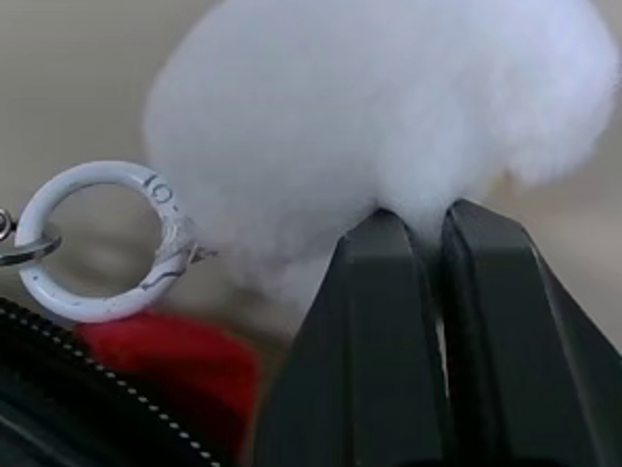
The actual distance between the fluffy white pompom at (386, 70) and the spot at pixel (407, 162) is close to 12 millimetres.
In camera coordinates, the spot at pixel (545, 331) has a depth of 69 millimetres.
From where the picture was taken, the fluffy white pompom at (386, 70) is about 93 millimetres away.
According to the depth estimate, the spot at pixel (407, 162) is 87 millimetres from the camera.
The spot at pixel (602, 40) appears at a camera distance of 97 millimetres.
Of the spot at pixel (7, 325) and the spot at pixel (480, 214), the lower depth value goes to the spot at pixel (480, 214).
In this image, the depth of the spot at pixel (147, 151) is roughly 110 millimetres.
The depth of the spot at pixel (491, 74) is 92 millimetres.
